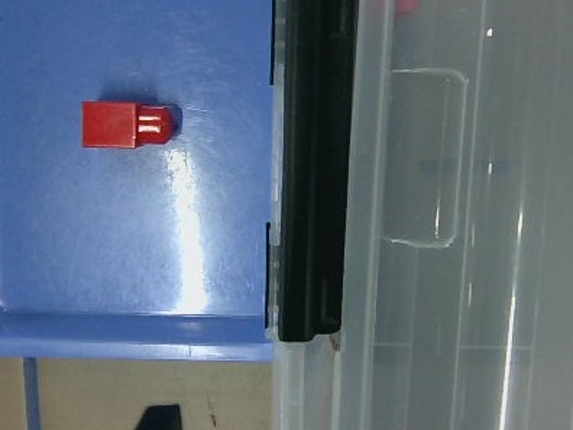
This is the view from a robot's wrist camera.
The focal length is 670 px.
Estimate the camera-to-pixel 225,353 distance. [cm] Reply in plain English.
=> Looking through the camera, pixel 225,353 is about 49.3 cm away.
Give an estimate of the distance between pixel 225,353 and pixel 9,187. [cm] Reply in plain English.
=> Taking depth into account, pixel 225,353 and pixel 9,187 are 19.8 cm apart.
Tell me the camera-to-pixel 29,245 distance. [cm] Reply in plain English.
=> In camera coordinates, pixel 29,245 has a depth of 51.1 cm.
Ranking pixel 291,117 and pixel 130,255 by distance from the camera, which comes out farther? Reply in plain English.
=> Of pixel 291,117 and pixel 130,255, the one sitting further away is pixel 130,255.
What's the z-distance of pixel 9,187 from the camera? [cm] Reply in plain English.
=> Pixel 9,187 sits 50.4 cm from the camera.
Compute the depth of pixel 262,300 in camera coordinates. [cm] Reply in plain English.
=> The range from the camera to pixel 262,300 is 50.8 cm.
